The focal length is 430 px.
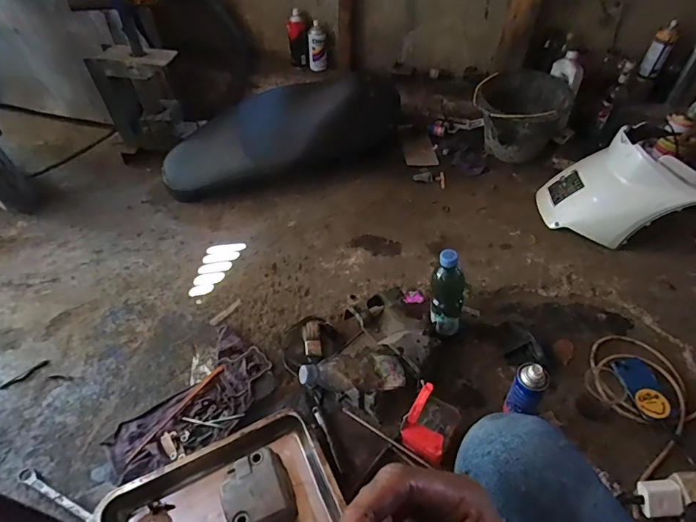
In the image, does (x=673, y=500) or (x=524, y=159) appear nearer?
(x=673, y=500)

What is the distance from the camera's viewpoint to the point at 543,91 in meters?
1.33

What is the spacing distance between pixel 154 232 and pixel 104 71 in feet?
1.66

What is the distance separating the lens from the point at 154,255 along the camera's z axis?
121.8cm

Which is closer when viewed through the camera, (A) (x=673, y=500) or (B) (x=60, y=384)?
(A) (x=673, y=500)

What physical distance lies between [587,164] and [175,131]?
125.4 cm

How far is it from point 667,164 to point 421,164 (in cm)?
68.8

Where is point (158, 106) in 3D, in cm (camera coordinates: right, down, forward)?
(-61.5, -50.8, 147.5)

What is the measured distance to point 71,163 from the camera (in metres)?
1.51

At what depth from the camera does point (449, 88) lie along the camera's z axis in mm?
1487

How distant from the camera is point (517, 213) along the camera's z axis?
116.9 cm

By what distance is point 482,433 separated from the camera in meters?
0.38

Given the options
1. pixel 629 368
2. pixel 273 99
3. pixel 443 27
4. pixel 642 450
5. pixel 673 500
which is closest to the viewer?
pixel 673 500

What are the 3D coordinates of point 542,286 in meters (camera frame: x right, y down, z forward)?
(0.470, 0.061, 0.989)

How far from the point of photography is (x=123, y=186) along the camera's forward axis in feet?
4.72

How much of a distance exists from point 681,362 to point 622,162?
0.48 m

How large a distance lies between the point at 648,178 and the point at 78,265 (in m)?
1.45

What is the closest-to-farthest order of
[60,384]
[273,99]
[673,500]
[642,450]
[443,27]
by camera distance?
1. [673,500]
2. [642,450]
3. [60,384]
4. [273,99]
5. [443,27]

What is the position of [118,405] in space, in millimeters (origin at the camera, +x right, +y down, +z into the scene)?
(-458, 291, 913)

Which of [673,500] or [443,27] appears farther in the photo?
[443,27]

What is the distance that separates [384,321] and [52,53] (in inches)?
59.50

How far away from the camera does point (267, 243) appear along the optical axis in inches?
46.48

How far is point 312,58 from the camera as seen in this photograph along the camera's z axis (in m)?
1.52
